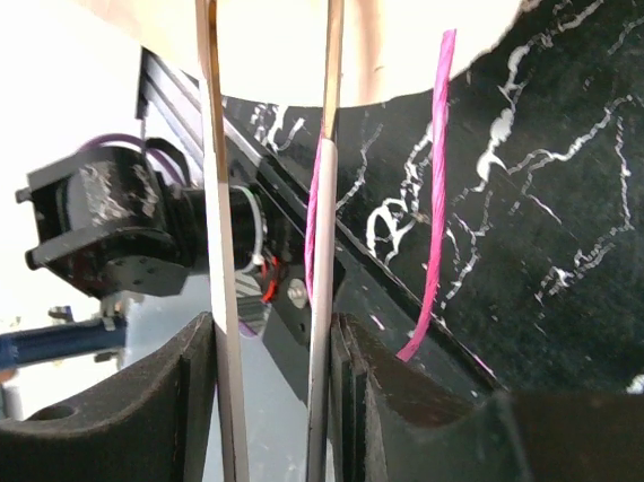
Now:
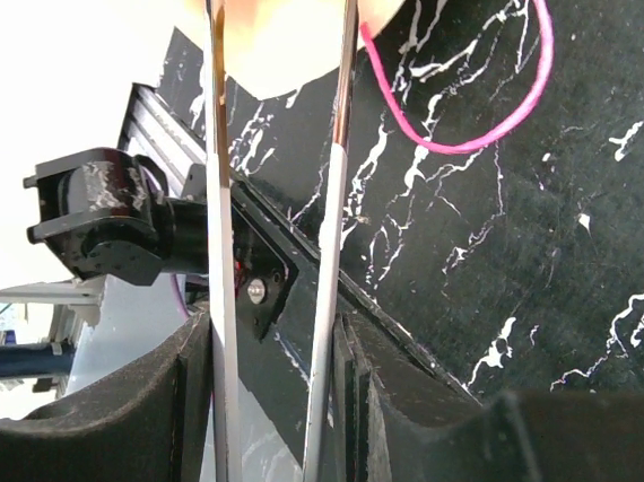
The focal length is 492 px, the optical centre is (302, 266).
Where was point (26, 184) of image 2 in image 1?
[19, 198]
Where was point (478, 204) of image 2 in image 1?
[589, 212]
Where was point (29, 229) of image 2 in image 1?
[28, 254]
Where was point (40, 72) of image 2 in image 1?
[38, 41]
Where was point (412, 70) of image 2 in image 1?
hidden
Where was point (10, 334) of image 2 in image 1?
[68, 309]
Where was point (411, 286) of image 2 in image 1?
[492, 311]
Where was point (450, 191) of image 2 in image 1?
[545, 189]
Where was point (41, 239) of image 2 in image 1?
[42, 264]
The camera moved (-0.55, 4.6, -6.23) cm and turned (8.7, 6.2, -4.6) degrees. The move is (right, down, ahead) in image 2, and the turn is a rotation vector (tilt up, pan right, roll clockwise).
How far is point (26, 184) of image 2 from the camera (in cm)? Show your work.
Match in image 1: (19, 198)
Lens distortion: small
Corrected for the turn = (19, 198) rotated by (-8.7, -6.2, 4.6) degrees = (-48, 245)
Parallax in x = -48 - 26 = -74 px
Pixels from centre = -48 - 302 = -350 px
Depth = (focal length · move right - pixels from centre · move ahead) / parallax = (492 · (-0.55) - (-350) · (-6.23)) / (-74) = (-270.6 - 2180.5) / (-74) = -2451.1 / (-74) = 33.1 cm
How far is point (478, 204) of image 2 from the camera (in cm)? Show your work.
Match in image 1: (589, 212)
Lens distortion: small
Corrected for the turn = (589, 212) rotated by (-8.7, -6.2, 4.6) degrees = (521, 308)
Parallax in y = 308 - 204 = 104 px
Pixels from centre = 308 - 266 = 42 px
Depth = (focal length · move down - pixels from centre · move ahead) / parallax = (492 · 4.6 - 42 · (-6.23)) / 104 = (2263.2 - (-261.66)) / 104 = 2524.86 / 104 = 24.3 cm
